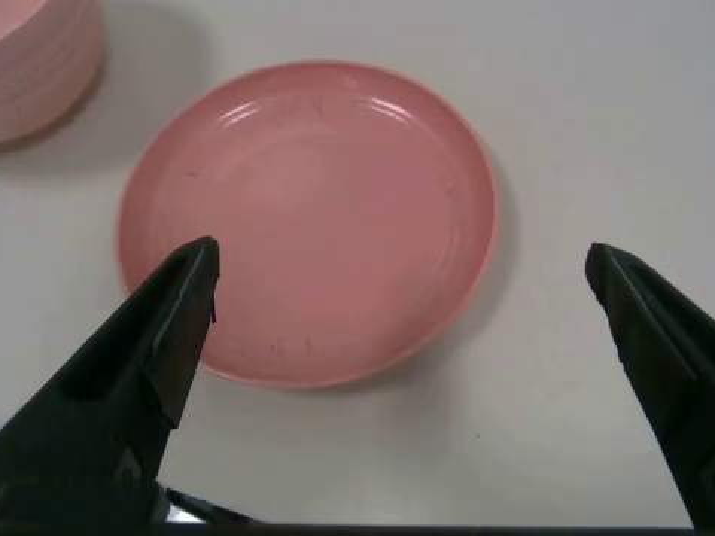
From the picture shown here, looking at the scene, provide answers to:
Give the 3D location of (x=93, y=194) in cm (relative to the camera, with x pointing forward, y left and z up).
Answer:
(27.4, 14.7, 4.1)

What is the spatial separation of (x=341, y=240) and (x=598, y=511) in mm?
166

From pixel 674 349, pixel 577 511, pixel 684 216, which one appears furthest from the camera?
pixel 684 216

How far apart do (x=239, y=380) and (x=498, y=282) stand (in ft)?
0.433

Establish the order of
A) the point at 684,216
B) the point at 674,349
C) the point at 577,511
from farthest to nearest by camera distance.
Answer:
1. the point at 684,216
2. the point at 577,511
3. the point at 674,349

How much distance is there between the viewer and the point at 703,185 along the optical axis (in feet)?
0.879

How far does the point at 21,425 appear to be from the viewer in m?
0.069

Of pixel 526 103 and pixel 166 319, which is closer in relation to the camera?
pixel 166 319

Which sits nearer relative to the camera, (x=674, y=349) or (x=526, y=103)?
(x=674, y=349)

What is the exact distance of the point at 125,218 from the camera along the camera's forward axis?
0.770 ft

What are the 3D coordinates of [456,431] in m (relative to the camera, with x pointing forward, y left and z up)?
(0.208, -0.043, -0.070)

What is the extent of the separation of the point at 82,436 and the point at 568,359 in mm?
206

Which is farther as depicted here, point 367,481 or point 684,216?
point 684,216

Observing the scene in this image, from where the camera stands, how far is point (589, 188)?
0.271m

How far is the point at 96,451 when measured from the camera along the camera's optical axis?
6.7 centimetres

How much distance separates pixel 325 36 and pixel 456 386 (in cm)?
25.9

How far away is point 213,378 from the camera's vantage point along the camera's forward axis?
220 millimetres

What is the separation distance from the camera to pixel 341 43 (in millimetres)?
337

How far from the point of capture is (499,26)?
13.58 inches

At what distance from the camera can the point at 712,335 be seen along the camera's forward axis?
0.084 meters

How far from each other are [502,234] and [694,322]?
0.563 feet

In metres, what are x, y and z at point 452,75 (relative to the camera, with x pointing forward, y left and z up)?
(0.319, -0.063, 0.128)

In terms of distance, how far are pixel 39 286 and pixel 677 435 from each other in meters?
0.270
